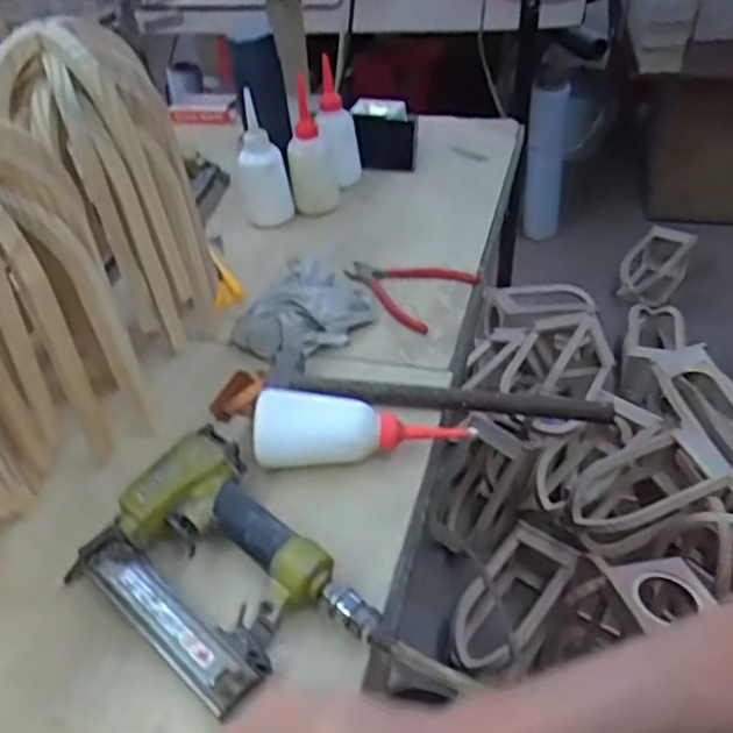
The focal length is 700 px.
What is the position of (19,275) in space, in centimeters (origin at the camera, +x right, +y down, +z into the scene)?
(-24.2, -6.4, 49.0)

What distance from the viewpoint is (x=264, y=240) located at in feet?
3.078

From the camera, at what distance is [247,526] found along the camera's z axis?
0.521 metres

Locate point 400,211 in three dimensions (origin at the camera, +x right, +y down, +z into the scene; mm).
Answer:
(53, -238, 1075)

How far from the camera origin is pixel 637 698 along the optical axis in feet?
1.209

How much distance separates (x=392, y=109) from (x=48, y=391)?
2.252 feet

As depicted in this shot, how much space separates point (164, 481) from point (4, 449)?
0.422 ft

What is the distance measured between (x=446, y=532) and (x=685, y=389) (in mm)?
511

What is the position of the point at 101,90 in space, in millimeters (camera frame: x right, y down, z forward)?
(-218, -227, 577)

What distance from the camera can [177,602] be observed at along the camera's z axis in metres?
0.492

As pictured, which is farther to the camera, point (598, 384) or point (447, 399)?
point (598, 384)

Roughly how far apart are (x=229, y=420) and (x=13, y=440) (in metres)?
0.181

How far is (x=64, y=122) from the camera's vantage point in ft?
1.890

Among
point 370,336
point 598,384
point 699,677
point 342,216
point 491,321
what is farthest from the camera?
point 491,321

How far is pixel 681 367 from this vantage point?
4.403ft

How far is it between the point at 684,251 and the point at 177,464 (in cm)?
162.2

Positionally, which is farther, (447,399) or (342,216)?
(342,216)

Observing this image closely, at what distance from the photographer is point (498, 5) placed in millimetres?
1449

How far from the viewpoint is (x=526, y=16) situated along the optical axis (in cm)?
148.5

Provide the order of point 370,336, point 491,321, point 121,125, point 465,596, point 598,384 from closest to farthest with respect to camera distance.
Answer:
point 121,125, point 370,336, point 465,596, point 598,384, point 491,321

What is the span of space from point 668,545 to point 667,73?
1.067m

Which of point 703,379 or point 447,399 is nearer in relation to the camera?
point 447,399

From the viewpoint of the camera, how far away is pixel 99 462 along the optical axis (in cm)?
61.4
